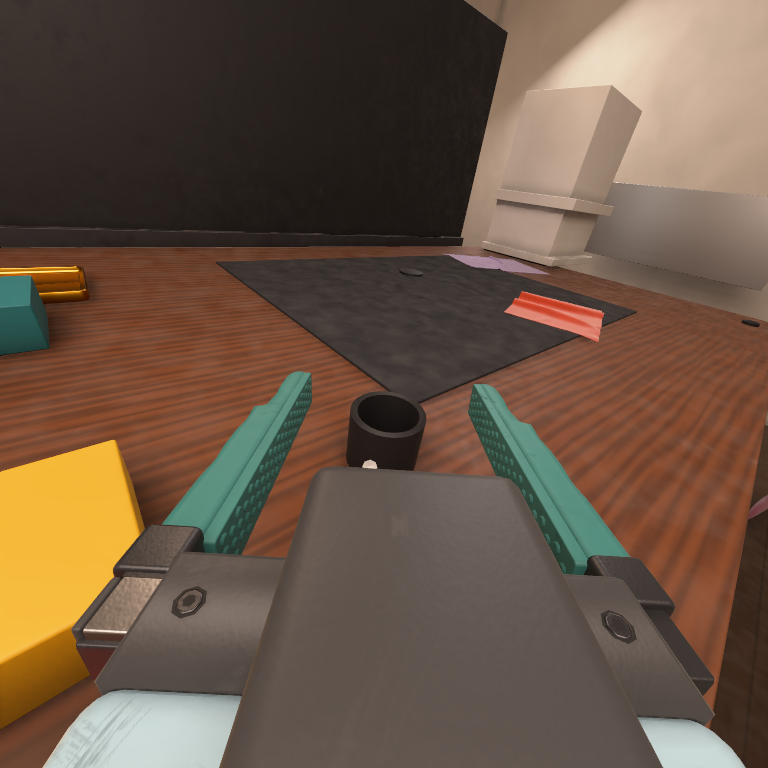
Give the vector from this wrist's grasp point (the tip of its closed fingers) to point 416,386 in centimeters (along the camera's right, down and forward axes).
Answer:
(3.7, -0.1, 25.0)

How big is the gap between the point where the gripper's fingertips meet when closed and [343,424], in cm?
18.5

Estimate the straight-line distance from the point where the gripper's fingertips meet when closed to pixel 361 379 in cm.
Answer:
25.9

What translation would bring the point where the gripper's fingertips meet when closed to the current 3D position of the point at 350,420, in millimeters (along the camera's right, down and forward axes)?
(-32, 26, 109)

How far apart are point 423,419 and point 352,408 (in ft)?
0.20

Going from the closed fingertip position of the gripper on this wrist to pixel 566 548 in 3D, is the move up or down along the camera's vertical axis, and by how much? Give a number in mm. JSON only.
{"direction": "down", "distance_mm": 35}

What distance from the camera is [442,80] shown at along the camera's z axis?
1.17 m

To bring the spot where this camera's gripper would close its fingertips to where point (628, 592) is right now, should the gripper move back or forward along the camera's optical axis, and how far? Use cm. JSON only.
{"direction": "back", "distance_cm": 11.1}

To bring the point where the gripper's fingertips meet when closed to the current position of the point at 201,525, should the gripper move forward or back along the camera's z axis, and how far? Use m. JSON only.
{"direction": "back", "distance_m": 0.093}

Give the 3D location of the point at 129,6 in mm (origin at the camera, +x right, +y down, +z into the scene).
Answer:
(-508, -754, 660)

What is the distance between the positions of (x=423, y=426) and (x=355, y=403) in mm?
61

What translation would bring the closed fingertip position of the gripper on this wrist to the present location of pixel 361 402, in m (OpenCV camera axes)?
(-0.024, 0.012, 0.124)

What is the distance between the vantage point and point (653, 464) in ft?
1.16

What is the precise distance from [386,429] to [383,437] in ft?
0.24

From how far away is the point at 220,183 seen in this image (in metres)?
0.89

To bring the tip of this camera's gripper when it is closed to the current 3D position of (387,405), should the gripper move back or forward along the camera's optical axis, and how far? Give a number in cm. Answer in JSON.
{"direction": "forward", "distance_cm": 14.4}

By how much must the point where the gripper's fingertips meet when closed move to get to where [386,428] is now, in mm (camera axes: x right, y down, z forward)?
(-1, 39, 159)

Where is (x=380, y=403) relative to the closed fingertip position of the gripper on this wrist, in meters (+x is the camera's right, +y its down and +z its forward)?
(-0.007, 0.014, 0.142)

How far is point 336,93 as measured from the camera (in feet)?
3.19

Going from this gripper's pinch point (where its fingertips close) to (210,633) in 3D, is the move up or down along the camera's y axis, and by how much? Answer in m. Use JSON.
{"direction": "down", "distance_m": 0.031}
